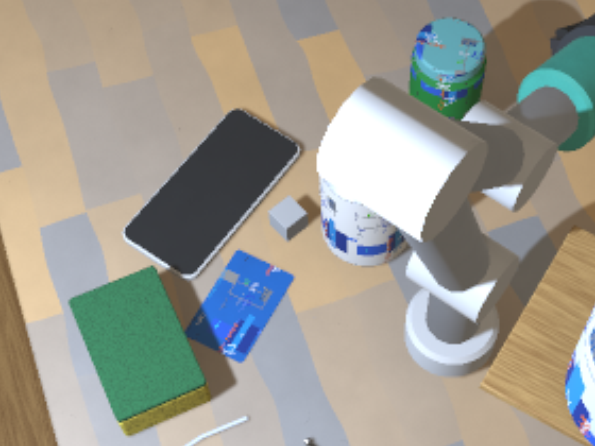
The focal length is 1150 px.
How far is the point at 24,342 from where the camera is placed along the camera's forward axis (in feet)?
5.576

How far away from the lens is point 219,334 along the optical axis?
0.914 meters

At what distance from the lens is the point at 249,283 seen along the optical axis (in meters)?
0.934

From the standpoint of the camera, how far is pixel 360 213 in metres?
0.857

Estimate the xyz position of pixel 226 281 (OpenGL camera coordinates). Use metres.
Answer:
(-0.057, -0.047, -0.936)

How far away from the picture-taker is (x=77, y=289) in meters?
0.939

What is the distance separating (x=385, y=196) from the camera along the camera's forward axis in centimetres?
51.9

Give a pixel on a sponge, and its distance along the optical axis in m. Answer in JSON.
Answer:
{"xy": [139, 351], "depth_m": 0.868}

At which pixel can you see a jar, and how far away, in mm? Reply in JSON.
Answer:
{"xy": [449, 66], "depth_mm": 899}

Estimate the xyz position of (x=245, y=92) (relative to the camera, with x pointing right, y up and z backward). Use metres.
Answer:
(-0.045, 0.114, -1.025)

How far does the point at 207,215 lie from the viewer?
3.142 ft

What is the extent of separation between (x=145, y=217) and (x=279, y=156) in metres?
0.123

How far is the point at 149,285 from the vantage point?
35.19 inches
